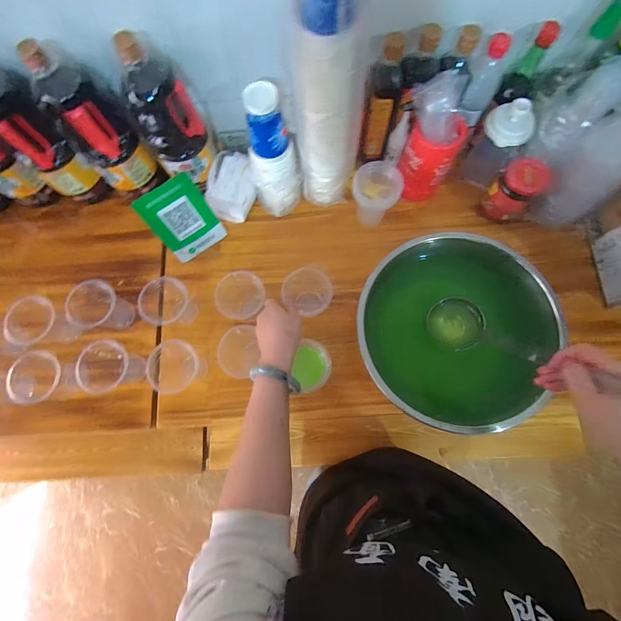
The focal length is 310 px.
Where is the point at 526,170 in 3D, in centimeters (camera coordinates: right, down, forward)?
(37.7, -24.4, 54.6)

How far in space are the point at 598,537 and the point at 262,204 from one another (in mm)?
1537

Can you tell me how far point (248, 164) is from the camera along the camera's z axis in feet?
1.949

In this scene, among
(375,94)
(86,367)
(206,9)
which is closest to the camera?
(206,9)

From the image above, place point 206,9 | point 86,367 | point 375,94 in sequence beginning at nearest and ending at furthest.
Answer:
1. point 206,9
2. point 375,94
3. point 86,367

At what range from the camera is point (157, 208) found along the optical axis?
553 millimetres

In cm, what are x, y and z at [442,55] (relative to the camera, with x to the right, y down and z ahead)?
(22.3, -43.1, 52.9)

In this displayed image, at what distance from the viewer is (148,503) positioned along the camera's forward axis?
112.1cm

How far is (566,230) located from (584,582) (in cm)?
128.6

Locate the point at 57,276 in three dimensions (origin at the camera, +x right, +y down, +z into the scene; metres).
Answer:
(-0.538, -0.072, 0.664)

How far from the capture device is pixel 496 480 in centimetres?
114.4

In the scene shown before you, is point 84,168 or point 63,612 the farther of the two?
point 63,612

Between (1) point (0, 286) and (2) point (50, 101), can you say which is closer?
(2) point (50, 101)

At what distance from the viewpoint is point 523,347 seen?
517mm

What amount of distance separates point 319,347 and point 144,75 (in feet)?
1.618

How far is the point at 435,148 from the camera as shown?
56.3 centimetres

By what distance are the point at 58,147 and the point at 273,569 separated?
2.453 feet

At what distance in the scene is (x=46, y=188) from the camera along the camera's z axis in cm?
64.9

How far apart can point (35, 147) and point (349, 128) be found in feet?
1.786

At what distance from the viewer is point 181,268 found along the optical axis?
63.7 cm

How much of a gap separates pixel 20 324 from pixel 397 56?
0.783m

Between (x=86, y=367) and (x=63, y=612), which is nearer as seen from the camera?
(x=86, y=367)

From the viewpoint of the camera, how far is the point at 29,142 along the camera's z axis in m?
0.533
